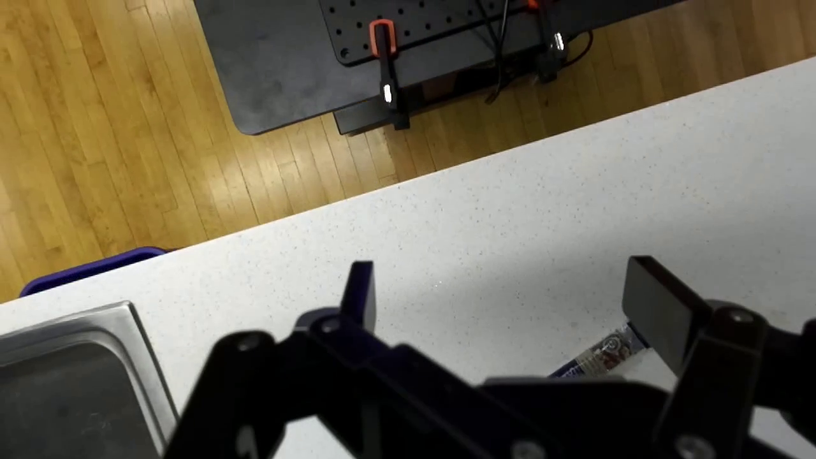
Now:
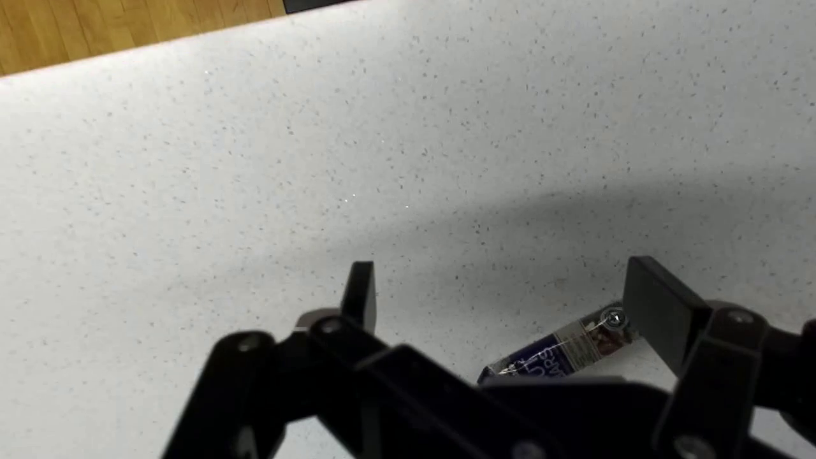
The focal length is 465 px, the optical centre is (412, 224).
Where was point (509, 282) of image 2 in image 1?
[542, 326]
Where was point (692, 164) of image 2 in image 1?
[643, 244]
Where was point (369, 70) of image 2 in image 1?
[444, 209]
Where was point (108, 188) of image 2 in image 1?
[293, 291]
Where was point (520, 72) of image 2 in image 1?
[532, 202]
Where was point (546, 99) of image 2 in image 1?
[549, 215]
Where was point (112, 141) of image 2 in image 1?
[296, 263]
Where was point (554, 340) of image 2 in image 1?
[576, 362]
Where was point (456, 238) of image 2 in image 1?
[505, 302]
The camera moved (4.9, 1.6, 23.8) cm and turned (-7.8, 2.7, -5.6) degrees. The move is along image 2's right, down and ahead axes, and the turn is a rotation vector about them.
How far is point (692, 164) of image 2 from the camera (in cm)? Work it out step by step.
In image 1: (643, 244)
Lens distortion: small
Corrected for the turn = (643, 244) rotated by (7.8, -2.7, 5.6) degrees = (616, 202)
Disparity in x = 616 - 692 = -76 px
Pixels from centre = 616 - 412 = 204 px
Depth = (focal length * move right - pixels from centre * move ahead) / disparity = (465 * 4.9 - 204 * 23.8) / (-76) = (2278.5 - 4855.2) / (-76) = -2576.7 / (-76) = 33.9 cm
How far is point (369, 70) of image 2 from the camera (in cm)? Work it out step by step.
In image 1: (444, 209)
Lens distortion: small
Corrected for the turn = (444, 209) rotated by (7.8, -2.7, 5.6) degrees = (427, 147)
Disparity in y = 147 - 70 = 77 px
Pixels from centre = 147 - 224 = -77 px
Depth = (focal length * move down - pixels from centre * move ahead) / disparity = (465 * 1.6 - (-77) * 23.8) / 77 = (744 - (-1832.6)) / 77 = 2576.6 / 77 = 33.5 cm
